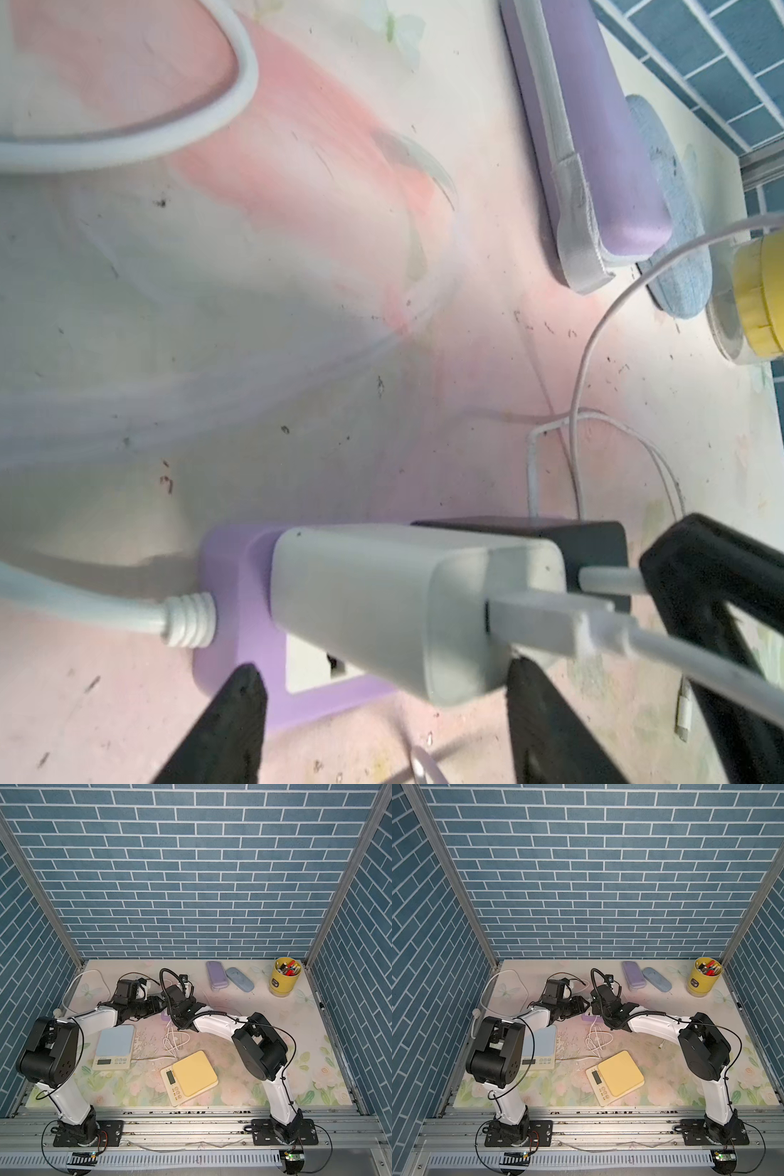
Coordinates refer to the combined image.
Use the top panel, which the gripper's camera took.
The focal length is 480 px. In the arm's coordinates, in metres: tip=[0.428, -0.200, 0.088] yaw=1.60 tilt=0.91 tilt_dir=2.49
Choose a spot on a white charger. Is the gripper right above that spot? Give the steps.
White charger: pixel (412, 604)
Spot straight below the gripper: (384, 667)
Error right in the picture: about -0.001 m
Error up in the picture: about 0.013 m
Picture right, in the arm's axes = (cos(yaw), sin(yaw)) = (cos(1.60), sin(1.60)) = (-0.029, 1.000)
Picture up, in the arm's axes = (-sin(yaw), cos(yaw)) = (-1.000, -0.029)
Move = error right * picture right + error up * picture up = -0.001 * (-0.029, 1.000) + 0.013 * (-1.000, -0.029) = (-0.013, -0.001) m
Goal = tip + move = (0.428, -0.200) + (-0.013, -0.001) = (0.415, -0.201) m
Distance to move = sqrt((-0.013)^2 + (-0.001)^2) = 0.013 m
Lined up (within 0.02 m)? 0.013 < 0.02, so yes
